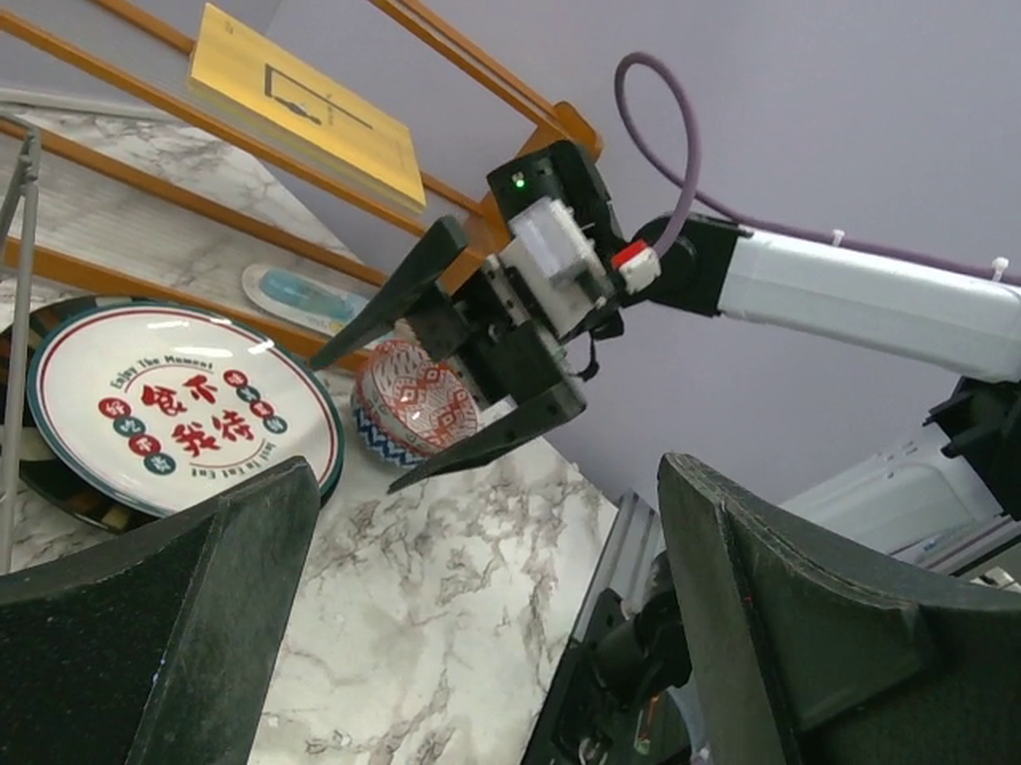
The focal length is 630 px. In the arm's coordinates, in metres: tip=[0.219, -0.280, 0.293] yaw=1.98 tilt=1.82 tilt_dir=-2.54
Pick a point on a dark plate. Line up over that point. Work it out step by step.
Dark plate: pixel (48, 477)
Spot straight below the gripper: below the image
Gap right in the image ~ -0.120 m
Gap up in the image ~ 0.139 m
Image right, in the arm's axes = (cos(yaw), sin(yaw)) = (cos(1.98), sin(1.98)) = (-0.398, 0.917)
Image up, in the arm's axes = (-sin(yaw), cos(yaw)) = (-0.917, -0.398)
Move = gap right * image right + gap up * image up = -0.120 * (-0.398, 0.917) + 0.139 * (-0.917, -0.398) = (-0.080, -0.165) m
New position = tip + move = (0.219, -0.280) + (-0.080, -0.165) = (0.139, -0.445) m
Distance to move = sqrt((-0.080)**2 + (-0.165)**2) = 0.183 m
Lined up before the move (within 0.02 m)? 0.183 >= 0.02, so no
